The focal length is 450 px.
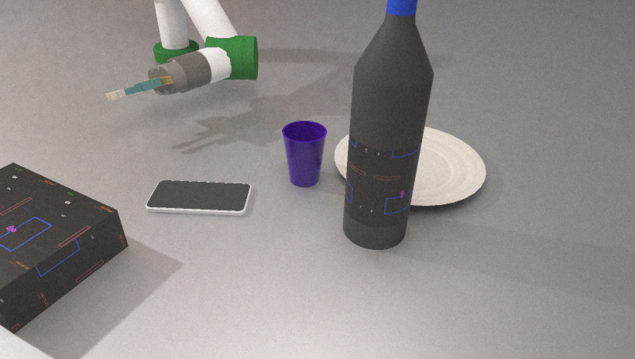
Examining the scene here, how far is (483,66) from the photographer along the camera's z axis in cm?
113.8

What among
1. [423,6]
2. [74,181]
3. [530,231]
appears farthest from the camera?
[423,6]

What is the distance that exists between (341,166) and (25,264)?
44.0cm

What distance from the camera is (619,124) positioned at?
35.33 inches

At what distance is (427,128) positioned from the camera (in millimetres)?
831

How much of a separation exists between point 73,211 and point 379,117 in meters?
0.385

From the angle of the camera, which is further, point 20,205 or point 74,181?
point 74,181

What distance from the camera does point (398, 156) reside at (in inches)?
19.94

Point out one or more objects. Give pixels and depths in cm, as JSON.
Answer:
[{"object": "bottle", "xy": [386, 128], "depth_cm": 48.5}, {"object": "phone", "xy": [200, 197], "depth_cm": 66.1}, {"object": "cup", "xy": [304, 152], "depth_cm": 65.4}]

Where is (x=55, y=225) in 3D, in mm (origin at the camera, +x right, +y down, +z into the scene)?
(-307, 54, 525)

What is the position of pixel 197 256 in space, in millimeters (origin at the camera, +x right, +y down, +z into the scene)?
(-154, 99, 575)

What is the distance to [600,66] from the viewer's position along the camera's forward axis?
3.808ft

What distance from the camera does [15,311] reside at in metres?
0.469

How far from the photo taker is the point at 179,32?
1.076 meters

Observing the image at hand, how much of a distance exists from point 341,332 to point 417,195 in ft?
0.874

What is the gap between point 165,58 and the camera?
3.552 feet

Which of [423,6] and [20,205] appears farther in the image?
[423,6]

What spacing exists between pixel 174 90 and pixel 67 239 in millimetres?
348
